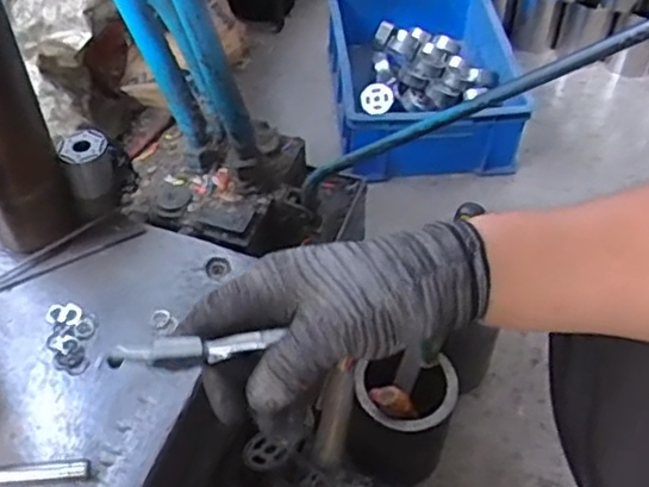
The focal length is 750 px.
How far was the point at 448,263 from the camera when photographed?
40.3 centimetres

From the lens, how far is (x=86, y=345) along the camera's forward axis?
530 millimetres

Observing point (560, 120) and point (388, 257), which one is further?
point (560, 120)

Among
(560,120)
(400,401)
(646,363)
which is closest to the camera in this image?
(646,363)

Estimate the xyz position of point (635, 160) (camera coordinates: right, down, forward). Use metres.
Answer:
(0.529, -0.145, 1.303)

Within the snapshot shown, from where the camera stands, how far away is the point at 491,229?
42.2cm

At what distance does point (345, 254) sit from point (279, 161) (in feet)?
1.294

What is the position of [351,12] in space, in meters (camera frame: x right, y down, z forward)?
(0.055, -0.460, 1.456)

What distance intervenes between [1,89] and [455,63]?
2.970 ft

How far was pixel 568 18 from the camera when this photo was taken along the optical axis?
1.385 metres

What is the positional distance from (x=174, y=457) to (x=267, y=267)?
394mm

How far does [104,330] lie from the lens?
537mm

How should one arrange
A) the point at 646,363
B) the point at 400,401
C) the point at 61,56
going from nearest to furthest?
the point at 646,363, the point at 61,56, the point at 400,401

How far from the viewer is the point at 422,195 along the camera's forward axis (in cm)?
127.6

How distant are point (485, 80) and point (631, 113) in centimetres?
32.3

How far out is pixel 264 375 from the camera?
390mm

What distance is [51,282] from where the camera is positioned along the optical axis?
1.863 ft

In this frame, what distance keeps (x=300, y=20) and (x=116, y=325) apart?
119.0 centimetres

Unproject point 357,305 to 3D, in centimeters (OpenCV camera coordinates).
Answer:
(1.6, 3.0, 37.9)

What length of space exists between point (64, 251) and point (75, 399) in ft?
0.451

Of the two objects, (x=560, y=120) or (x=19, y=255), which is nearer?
(x=19, y=255)

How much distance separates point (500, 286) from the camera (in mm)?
418

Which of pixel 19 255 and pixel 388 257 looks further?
pixel 19 255
